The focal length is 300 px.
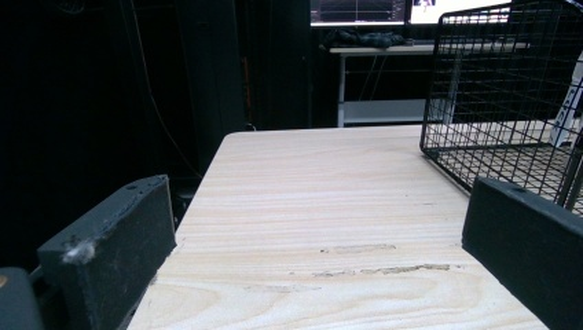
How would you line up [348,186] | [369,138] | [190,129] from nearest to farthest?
[348,186], [369,138], [190,129]

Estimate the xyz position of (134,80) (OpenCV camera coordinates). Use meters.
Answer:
(-0.644, -0.347, 1.214)

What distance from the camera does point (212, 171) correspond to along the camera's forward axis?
0.365m

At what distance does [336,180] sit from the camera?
335 mm

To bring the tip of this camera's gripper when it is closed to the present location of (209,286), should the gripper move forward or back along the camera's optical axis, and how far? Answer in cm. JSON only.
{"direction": "forward", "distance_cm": 8.3}

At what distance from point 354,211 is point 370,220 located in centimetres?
2.0

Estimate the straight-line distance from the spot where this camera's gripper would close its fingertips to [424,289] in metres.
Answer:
0.129

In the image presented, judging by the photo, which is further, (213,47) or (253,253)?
(213,47)

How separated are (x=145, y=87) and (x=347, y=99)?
1235 mm

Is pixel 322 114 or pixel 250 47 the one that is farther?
pixel 322 114

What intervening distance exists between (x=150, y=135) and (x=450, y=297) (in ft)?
4.456

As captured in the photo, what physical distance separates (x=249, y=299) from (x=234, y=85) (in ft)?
4.571

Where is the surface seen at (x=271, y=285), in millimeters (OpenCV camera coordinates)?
(-13, 79, 196)

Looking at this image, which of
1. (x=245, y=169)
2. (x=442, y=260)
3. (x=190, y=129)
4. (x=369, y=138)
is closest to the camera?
(x=442, y=260)

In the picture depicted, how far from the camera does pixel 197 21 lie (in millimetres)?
1329

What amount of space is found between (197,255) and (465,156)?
13.54 inches

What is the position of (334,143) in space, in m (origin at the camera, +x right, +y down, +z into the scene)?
(0.064, -0.032, 0.443)

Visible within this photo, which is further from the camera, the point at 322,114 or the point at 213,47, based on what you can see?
the point at 322,114

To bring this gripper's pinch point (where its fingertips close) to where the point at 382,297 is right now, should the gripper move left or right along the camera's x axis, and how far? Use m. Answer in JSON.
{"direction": "right", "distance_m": 0.047}

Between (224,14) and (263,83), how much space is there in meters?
0.403

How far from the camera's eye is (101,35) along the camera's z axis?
1.105m

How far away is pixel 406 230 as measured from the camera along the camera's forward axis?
24.8 centimetres

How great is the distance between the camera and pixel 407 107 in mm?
1944

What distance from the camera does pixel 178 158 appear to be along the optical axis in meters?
1.564

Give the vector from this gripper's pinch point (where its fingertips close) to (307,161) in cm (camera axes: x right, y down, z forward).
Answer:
(1.1, -1.2, 27.2)

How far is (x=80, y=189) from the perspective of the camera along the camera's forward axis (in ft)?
3.333

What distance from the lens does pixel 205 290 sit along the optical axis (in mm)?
193
